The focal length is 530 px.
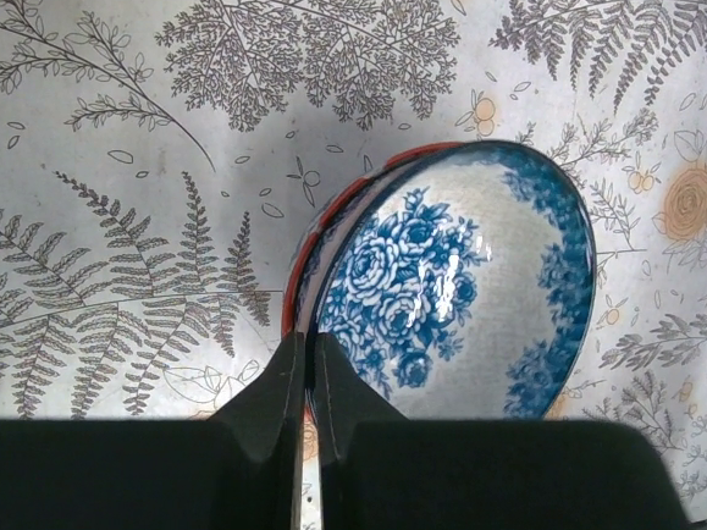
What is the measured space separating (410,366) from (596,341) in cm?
16.5

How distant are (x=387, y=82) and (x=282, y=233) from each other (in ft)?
0.246

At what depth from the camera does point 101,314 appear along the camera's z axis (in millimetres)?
192

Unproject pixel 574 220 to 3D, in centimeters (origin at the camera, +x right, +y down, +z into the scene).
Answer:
(7.5, -1.5, 18.5)

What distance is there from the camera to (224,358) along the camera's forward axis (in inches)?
8.54

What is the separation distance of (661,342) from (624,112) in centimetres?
14.7

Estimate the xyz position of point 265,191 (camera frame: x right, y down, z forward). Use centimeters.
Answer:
(-3.5, -2.9, 20.6)

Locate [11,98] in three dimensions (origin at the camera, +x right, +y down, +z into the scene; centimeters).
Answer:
(-11.2, -5.5, 16.4)

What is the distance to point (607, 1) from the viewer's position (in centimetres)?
25.0

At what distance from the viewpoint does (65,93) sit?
17.0 cm

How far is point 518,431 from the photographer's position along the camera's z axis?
0.116ft

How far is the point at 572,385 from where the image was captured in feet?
1.010

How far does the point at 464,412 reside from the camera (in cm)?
19.9

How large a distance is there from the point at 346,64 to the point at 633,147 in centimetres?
16.5

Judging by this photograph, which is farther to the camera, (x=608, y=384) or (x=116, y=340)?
(x=608, y=384)

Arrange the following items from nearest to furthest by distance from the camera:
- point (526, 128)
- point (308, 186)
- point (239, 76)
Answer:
point (239, 76) < point (308, 186) < point (526, 128)

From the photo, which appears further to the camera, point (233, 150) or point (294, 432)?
point (233, 150)

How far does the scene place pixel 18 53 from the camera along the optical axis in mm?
162

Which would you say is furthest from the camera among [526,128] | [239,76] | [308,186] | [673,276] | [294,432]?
[673,276]

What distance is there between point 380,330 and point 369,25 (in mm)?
119

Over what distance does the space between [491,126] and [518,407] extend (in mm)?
123

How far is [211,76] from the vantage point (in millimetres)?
188
